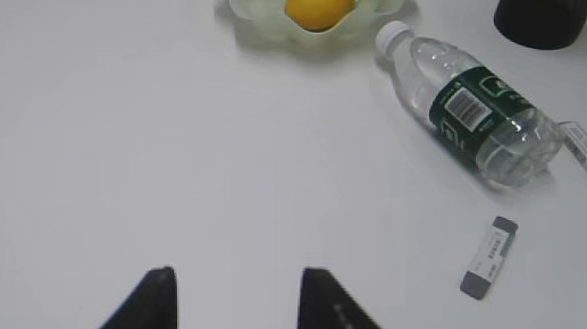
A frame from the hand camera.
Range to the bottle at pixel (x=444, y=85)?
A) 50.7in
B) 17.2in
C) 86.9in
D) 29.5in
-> B)
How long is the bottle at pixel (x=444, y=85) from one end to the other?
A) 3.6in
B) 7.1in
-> B)
